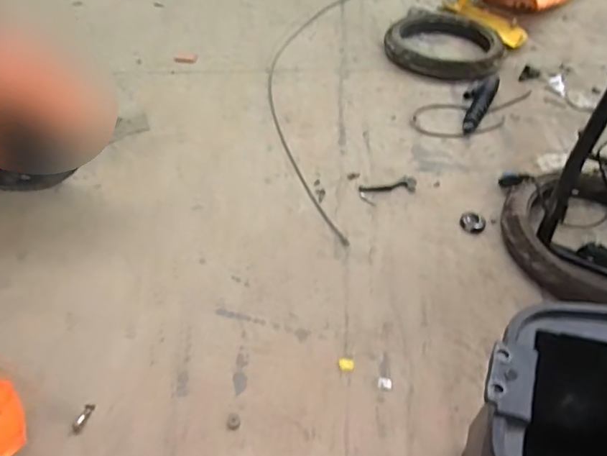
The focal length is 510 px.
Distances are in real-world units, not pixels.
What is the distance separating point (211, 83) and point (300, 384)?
0.933 metres

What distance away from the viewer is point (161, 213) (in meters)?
1.093

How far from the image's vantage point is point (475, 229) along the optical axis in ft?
3.520

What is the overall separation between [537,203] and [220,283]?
0.685 meters

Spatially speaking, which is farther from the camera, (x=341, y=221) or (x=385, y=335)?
(x=341, y=221)

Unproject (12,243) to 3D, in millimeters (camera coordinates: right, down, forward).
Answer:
(-593, 31, 1020)

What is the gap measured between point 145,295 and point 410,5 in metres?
1.452

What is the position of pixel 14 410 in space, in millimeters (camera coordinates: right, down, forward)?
(-445, 280, 775)

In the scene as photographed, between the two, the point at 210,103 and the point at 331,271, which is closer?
the point at 331,271

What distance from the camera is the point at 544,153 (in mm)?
1268

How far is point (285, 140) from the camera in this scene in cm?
127.3

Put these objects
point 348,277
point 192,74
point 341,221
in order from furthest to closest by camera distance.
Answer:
point 192,74, point 341,221, point 348,277

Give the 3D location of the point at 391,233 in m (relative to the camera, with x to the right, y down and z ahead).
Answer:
(0.186, 0.011, 1.074)

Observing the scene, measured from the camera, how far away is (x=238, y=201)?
44.36 inches

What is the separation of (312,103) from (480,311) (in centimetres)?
72.8

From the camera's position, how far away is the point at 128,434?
78.4cm

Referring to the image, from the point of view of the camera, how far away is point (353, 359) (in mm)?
878

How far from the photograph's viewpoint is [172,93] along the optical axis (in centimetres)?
138.3

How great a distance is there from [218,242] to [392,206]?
15.44 inches

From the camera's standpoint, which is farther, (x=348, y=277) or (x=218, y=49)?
(x=218, y=49)

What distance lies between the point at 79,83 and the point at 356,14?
3.662 ft

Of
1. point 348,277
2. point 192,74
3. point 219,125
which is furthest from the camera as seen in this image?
point 192,74

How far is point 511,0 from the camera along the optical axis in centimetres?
187.3
